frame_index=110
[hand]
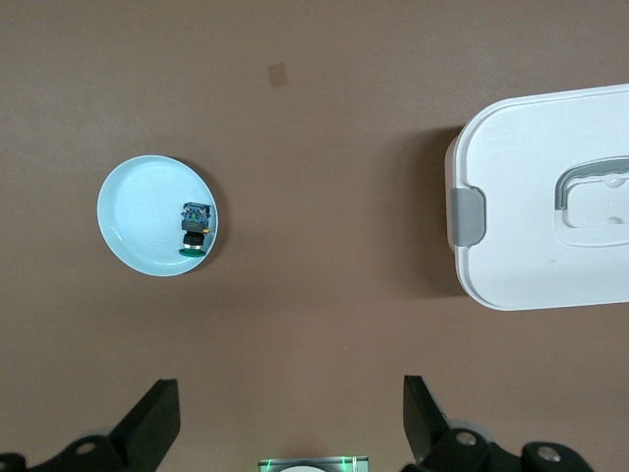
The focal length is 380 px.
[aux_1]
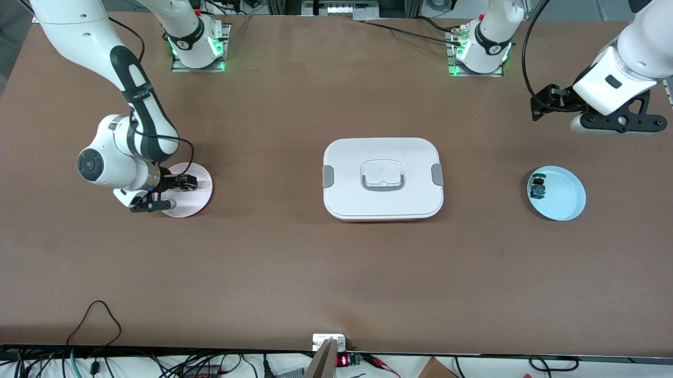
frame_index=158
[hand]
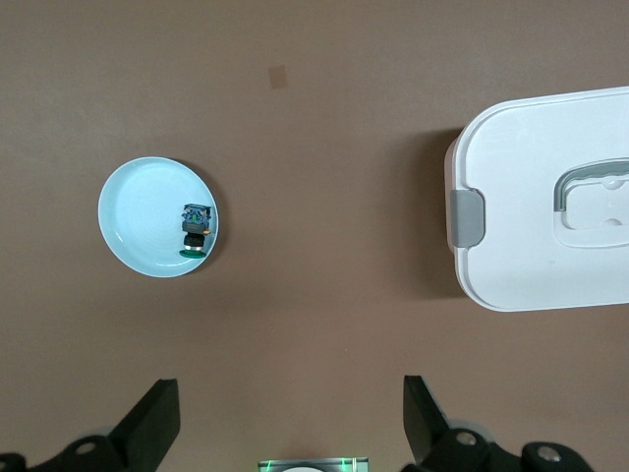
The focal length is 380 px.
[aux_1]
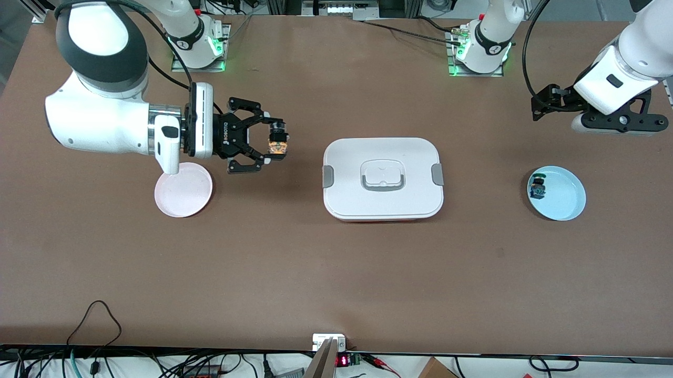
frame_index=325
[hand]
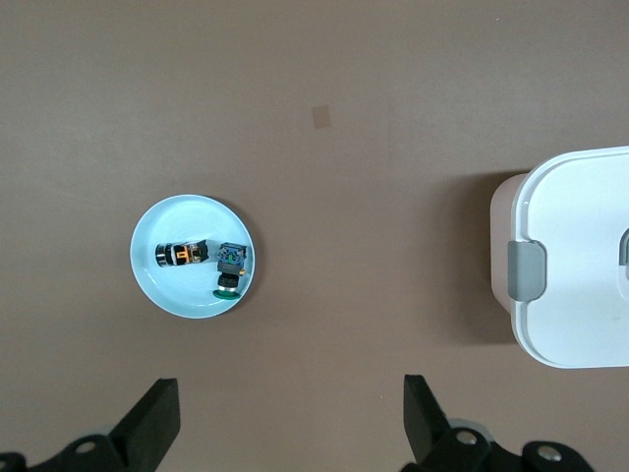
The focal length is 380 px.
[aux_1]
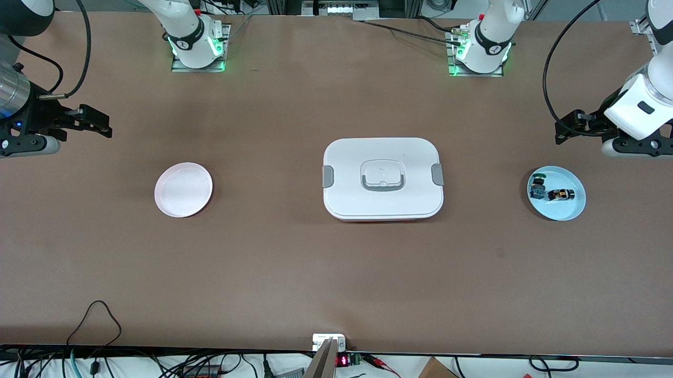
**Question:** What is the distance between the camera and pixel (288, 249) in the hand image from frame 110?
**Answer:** 0.593 metres.

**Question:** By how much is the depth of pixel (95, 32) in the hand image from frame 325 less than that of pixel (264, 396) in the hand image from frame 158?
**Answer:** 0.129 metres.

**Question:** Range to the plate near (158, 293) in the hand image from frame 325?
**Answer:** 0.583 metres.

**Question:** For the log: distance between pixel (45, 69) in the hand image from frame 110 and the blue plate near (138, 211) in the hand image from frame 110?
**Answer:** 0.238 metres.

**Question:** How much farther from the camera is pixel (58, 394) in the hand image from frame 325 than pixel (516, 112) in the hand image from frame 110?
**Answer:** 0.237 metres.

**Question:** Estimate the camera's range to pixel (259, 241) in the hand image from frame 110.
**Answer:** 0.592 metres.

